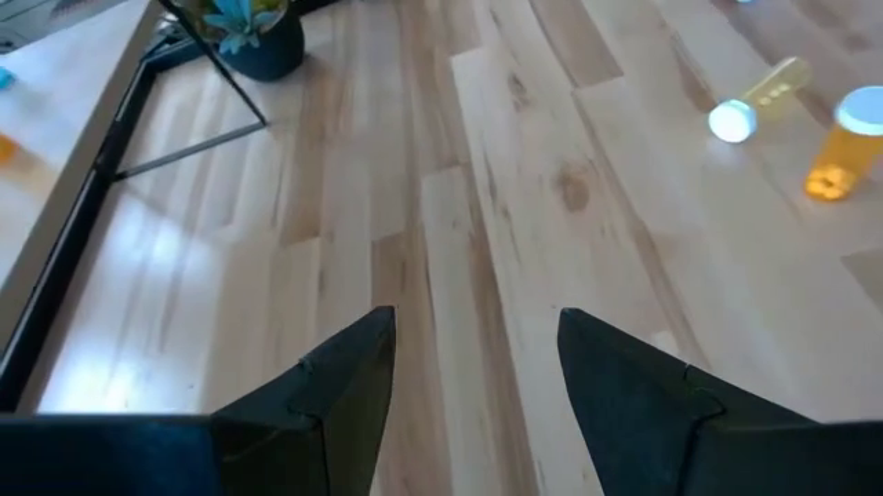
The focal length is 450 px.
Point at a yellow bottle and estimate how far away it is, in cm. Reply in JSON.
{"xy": [762, 105], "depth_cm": 29.9}
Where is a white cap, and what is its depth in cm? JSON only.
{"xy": [734, 116], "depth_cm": 27.9}
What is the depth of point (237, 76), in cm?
54.8
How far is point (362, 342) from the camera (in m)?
0.083
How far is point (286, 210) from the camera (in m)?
0.392
